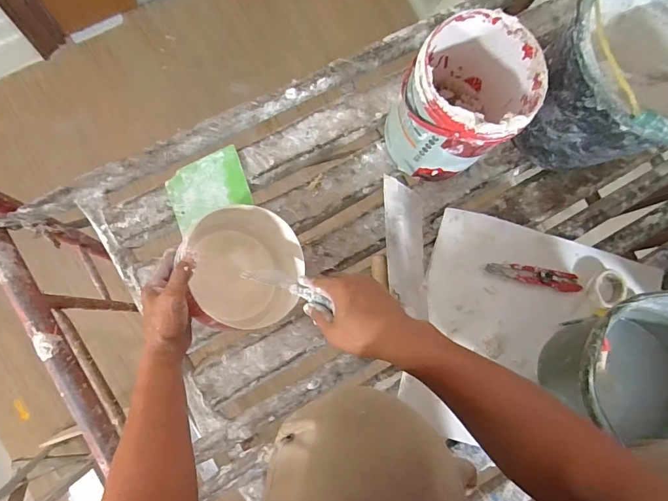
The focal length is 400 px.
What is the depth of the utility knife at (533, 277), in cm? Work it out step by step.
Opposite edges: (484, 266), (583, 286)
Real size across the line of sight: about 17.7 cm
Apparent size = sqrt((583 - 484)^2 + (286 - 266)^2) = 101 px
Depth = focal length * real size / apparent size = 400 * 17.7 / 101 = 70.1 cm
